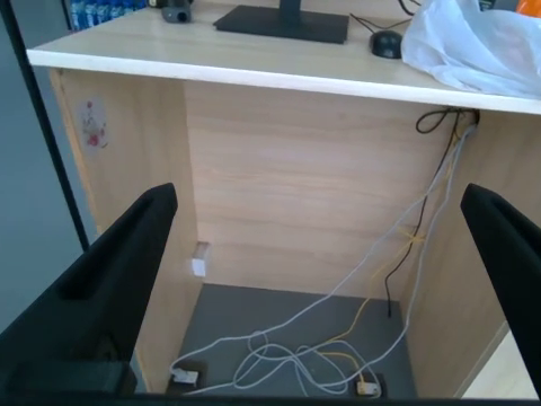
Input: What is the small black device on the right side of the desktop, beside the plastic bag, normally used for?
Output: It is a computer mouse, which is normally used to move a pointer and select items on a screen.
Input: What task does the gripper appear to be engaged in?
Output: Approaching the space beneath a desk
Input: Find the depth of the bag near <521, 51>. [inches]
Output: About 15.0 inches.
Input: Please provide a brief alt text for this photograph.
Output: Robot gripper facing tangled cables under a desk
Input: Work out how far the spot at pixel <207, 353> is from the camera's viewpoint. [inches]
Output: About 45.7 inches.
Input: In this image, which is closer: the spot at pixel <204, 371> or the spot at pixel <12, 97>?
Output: The spot at pixel <204, 371>.
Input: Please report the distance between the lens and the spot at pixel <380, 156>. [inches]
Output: About 39.2 inches.
